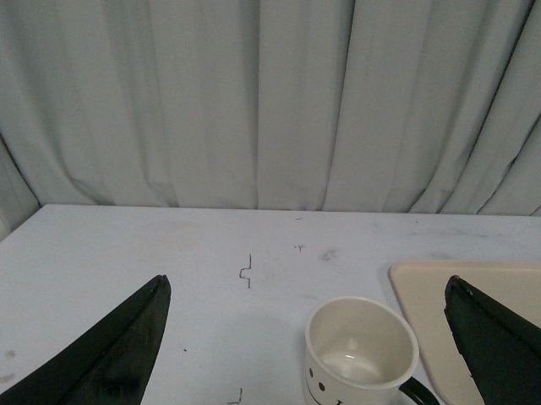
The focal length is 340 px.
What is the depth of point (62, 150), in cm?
55.5
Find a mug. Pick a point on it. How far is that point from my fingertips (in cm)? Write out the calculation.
Where the fingertips would meet: pixel (299, 278), depth ~ 10.2 cm
Mug: pixel (361, 359), depth ~ 36.3 cm
Ahead = object depth - fingertip depth = 36.3 - 10.2 = 26.1 cm
Right of the fingertips ~ 9.0 cm
Down from the fingertips ~ 14.3 cm
Total distance = sqrt(ahead**2 + right**2 + down**2) = sqrt(26.1**2 + 9.0**2 + 14.3**2) = 31.1 cm
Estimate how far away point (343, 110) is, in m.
0.49
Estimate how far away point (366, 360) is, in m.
0.36
